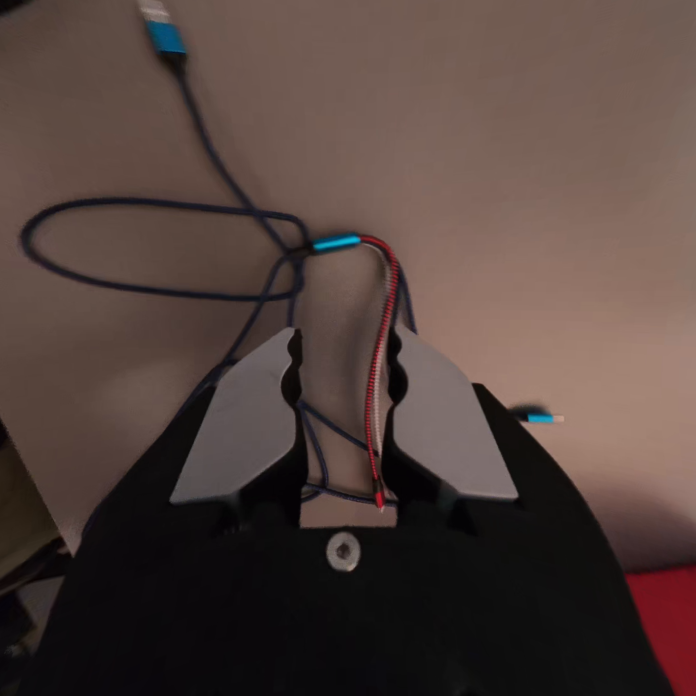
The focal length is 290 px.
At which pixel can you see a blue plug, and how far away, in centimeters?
(165, 35), 15.5 centimeters

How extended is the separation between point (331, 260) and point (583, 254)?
15.4cm

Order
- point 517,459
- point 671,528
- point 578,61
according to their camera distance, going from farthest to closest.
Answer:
point 671,528 → point 578,61 → point 517,459

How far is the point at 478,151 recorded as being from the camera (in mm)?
169

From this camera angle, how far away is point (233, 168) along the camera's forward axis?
0.17 meters

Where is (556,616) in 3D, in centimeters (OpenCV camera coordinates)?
(3.1, 4.0, 4.3)

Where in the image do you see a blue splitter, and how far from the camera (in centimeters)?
(335, 241), 17.0 centimeters

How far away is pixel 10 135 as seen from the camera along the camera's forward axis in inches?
6.77

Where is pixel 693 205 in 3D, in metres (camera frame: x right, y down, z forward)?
(0.203, -0.084, 0.172)

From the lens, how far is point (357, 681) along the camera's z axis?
0.04m

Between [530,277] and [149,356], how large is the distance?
0.25 metres

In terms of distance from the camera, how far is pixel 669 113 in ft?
0.54

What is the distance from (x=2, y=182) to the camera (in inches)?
6.96

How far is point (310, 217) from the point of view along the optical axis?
0.18m

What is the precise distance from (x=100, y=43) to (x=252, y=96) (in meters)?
0.09

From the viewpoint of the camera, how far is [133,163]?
174mm

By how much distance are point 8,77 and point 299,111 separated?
0.17m

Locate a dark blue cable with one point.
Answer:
(151, 204)

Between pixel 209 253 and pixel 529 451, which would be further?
pixel 209 253
